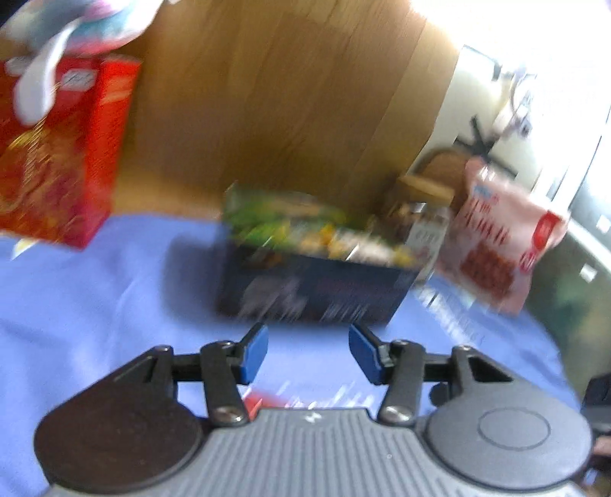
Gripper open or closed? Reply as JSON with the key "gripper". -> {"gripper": "open"}
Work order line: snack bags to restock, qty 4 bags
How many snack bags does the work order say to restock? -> 4 bags
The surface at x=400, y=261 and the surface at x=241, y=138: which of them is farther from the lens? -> the surface at x=241, y=138
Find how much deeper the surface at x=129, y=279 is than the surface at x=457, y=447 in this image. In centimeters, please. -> 17.6 centimetres
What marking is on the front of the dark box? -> It has a pale, blurry print on its front, toward the left side.
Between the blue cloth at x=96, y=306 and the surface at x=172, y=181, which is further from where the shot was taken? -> the surface at x=172, y=181
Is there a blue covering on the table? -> Yes, a blue covering is spread over the table.
